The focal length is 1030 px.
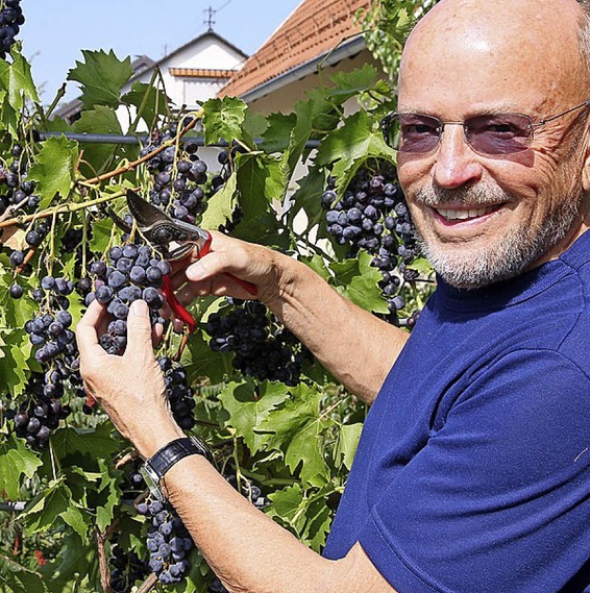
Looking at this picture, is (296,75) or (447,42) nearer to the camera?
(447,42)

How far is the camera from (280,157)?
2.99 m

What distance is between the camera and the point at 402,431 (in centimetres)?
208

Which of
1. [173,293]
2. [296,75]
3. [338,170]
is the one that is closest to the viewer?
[173,293]

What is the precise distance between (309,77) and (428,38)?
924 centimetres

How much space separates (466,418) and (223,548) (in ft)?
1.82

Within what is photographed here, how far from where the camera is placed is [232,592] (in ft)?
6.75

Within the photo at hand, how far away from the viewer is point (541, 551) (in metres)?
1.76

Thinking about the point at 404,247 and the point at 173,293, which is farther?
the point at 404,247

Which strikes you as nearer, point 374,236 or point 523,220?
point 523,220

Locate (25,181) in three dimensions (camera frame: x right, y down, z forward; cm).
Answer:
(-69, -30, 265)

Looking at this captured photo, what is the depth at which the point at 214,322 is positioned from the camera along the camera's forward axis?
110 inches

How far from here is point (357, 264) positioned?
3000mm

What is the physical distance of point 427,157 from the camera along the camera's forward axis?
2.12 metres

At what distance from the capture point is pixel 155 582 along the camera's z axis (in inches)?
122

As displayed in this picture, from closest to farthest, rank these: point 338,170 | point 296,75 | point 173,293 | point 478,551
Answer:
point 478,551
point 173,293
point 338,170
point 296,75

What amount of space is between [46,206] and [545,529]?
1521mm

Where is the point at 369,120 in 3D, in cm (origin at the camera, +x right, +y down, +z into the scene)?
(22, -52, 302)

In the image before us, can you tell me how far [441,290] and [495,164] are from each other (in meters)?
0.40

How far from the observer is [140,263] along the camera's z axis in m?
2.23

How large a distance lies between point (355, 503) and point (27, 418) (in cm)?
95

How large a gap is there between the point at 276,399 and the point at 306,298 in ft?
1.21

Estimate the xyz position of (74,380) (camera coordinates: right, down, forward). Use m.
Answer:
(-0.55, 0.21, 2.57)
